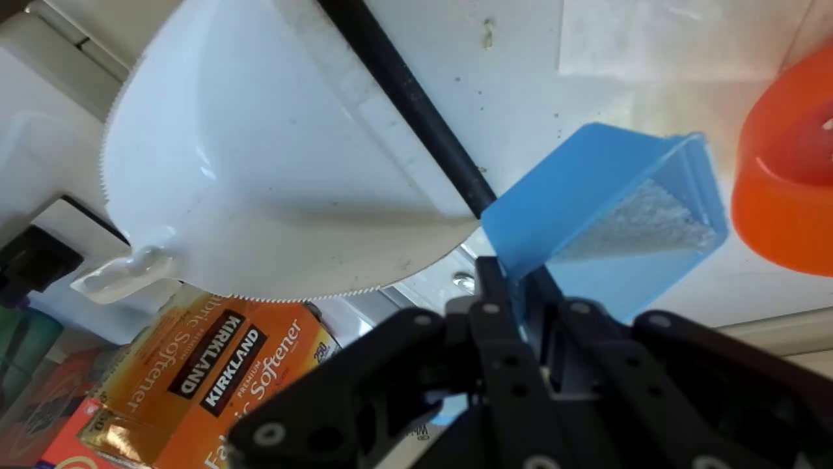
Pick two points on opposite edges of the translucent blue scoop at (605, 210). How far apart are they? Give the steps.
Actual size ≈ 6.3 cm
Edges: (555, 149), (669, 288)
Size in the image = sqrt((669 - 555)^2 + (288 - 149)^2) = 180 px
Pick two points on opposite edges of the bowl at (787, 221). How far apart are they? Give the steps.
Actual size ≈ 9.4 cm
Edges: (782, 72), (782, 266)
Size in the image = 266 - 72 = 194 px
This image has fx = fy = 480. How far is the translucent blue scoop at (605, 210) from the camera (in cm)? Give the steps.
Depth = focal length * actual size / size in the image = 480 * 6.3 / 180 = 16.8 cm
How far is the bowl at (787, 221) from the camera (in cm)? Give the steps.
Depth = focal length * actual size / size in the image = 480 * 9.4 / 194 = 23.3 cm
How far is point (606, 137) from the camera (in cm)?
16.4
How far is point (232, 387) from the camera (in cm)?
39.7
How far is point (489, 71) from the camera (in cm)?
25.1
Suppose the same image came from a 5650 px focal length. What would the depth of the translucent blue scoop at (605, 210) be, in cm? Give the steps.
Depth = focal length * actual size / size in the image = 5650 * 6.3 / 180 = 197.8 cm
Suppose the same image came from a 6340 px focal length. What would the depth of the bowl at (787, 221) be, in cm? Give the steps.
Depth = focal length * actual size / size in the image = 6340 * 9.4 / 194 = 307.2 cm
